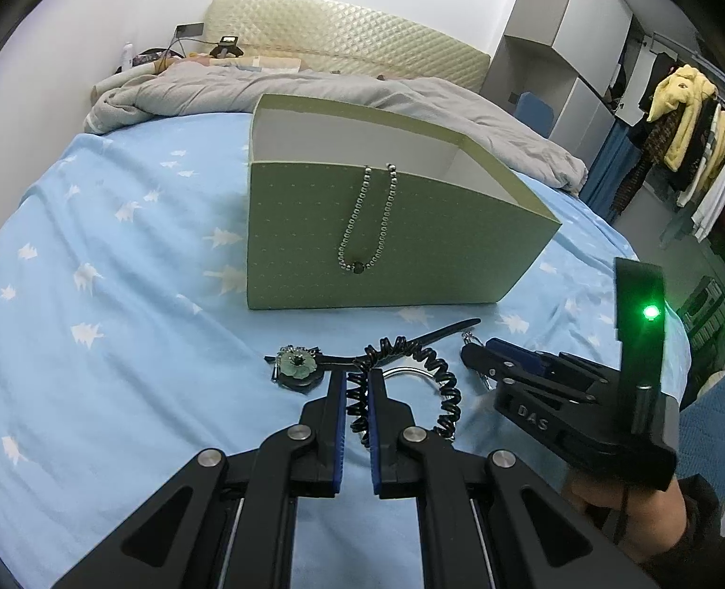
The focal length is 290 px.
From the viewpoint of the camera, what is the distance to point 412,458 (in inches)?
2.75

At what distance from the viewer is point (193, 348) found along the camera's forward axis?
15.5 cm

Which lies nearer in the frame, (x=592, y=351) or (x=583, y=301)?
(x=592, y=351)

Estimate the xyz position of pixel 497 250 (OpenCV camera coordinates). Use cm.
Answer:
(10.4, -3.5, 20.6)

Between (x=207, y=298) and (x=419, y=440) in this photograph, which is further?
(x=207, y=298)

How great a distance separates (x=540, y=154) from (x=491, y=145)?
0.291 metres

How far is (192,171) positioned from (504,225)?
0.347 m

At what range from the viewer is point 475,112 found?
3.005 ft

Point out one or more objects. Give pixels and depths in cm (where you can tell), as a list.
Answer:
- soft blue bedsheet (123, 275): 17.1 cm
- green box (407, 246): 18.2 cm
- black coiled cord (434, 370)
- beaded silver chain (390, 195)
- smooth silver bangle (409, 372)
- green flower ornament (298, 364): 16.2 cm

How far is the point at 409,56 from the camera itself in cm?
127.1

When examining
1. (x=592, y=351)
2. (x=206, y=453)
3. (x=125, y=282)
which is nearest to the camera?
(x=206, y=453)

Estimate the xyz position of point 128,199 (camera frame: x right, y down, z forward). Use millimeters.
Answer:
(-257, -108, 230)

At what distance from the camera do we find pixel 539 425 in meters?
0.116

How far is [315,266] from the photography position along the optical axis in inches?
6.87

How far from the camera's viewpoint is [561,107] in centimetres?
127.9

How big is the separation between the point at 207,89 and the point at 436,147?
50.3cm

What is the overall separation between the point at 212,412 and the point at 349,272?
0.391ft

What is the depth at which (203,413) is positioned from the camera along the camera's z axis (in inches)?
5.16
